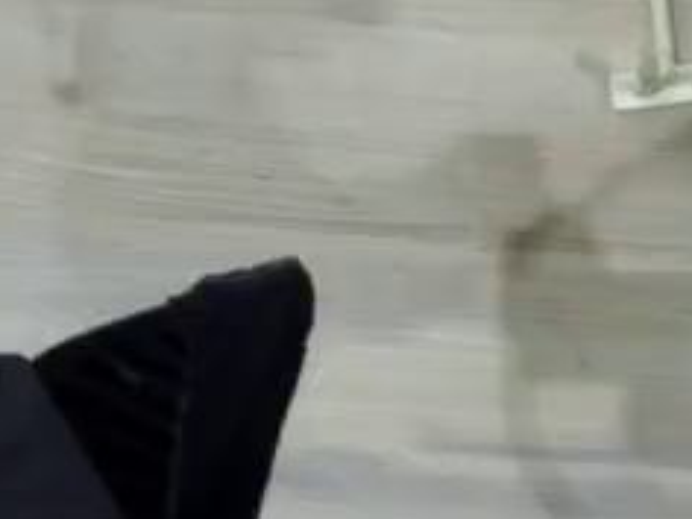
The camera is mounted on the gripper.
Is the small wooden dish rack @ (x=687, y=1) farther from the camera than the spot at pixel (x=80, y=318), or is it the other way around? The spot at pixel (x=80, y=318)
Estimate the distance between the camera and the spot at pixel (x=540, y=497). 17.9 inches
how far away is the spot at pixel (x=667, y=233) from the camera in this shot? 17.2 inches
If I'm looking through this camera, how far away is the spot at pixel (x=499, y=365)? 18.0 inches
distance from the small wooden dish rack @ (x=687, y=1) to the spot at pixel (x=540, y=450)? 7.9 inches
